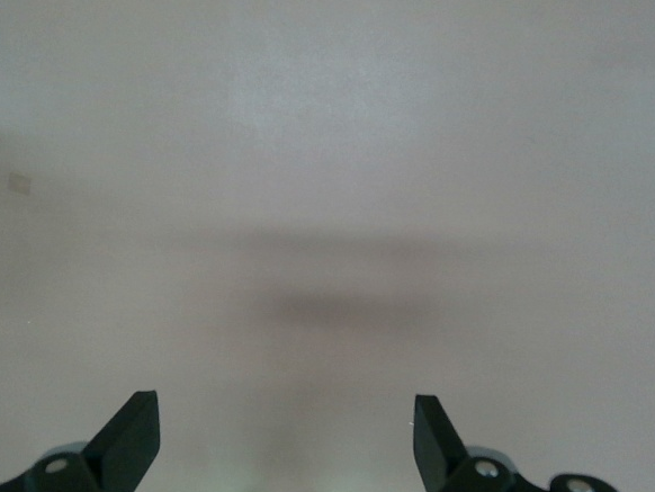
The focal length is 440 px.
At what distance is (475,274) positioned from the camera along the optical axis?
57.6 centimetres

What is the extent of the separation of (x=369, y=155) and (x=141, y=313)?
1.231ft

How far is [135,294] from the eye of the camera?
0.589 metres

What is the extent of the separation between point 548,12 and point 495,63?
0.080 metres

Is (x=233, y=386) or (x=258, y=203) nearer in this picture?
(x=258, y=203)

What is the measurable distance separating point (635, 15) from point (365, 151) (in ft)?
1.138

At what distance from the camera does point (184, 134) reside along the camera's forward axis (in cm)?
54.4

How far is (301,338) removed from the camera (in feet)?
1.963

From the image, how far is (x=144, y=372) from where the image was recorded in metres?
0.613

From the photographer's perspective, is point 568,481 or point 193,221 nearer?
point 568,481

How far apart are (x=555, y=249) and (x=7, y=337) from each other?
0.763 m

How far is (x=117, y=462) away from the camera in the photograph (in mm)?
119

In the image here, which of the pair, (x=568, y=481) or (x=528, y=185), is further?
(x=528, y=185)

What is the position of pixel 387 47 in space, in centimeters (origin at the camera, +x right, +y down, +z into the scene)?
(7.2, -23.7, 52.0)

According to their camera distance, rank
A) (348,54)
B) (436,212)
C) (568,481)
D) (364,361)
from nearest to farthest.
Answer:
(568,481), (348,54), (436,212), (364,361)

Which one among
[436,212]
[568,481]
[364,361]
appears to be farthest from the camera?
[364,361]

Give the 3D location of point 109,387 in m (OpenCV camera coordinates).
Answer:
(-0.315, 0.205, 0.620)

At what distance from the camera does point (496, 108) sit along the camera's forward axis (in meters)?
0.533

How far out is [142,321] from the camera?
1.958ft

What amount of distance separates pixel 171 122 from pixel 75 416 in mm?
452

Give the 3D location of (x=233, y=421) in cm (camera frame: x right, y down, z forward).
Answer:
(-13.6, 25.4, 62.7)

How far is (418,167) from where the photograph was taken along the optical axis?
21.59 inches

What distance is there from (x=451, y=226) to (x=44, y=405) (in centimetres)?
63.6
